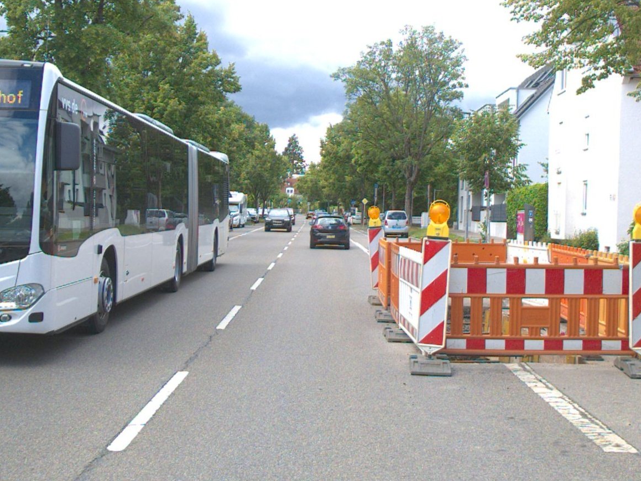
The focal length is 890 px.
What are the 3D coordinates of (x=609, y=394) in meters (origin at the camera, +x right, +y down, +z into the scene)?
(2.57, 1.30, 8.03)

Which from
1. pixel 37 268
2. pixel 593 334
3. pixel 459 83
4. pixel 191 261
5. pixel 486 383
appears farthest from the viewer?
pixel 459 83

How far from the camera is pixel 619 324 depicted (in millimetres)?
10150

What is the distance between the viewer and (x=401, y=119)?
7024 cm

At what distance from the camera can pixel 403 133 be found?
2708 inches

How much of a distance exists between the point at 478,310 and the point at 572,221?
87.1 feet

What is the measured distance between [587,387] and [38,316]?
551 centimetres

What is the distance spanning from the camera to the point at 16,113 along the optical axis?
945 centimetres

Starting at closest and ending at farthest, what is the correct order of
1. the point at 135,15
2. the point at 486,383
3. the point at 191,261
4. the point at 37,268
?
the point at 486,383
the point at 37,268
the point at 191,261
the point at 135,15

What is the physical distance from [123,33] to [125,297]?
23.5m

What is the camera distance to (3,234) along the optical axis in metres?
9.30

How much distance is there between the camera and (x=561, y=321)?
13367 mm

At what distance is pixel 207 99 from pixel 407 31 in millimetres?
25357

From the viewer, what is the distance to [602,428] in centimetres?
669

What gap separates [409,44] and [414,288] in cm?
6063

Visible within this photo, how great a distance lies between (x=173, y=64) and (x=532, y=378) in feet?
137

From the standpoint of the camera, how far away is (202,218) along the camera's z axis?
20018 mm

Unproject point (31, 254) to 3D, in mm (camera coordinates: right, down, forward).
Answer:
(-3001, 140, 9257)

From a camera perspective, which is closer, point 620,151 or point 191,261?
point 191,261

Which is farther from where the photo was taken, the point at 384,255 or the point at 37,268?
the point at 384,255

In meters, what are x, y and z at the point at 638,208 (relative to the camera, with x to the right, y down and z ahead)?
(12.29, -1.19, 34.65)

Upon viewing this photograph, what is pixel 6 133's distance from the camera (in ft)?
31.0

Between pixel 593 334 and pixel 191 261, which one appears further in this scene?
pixel 191 261
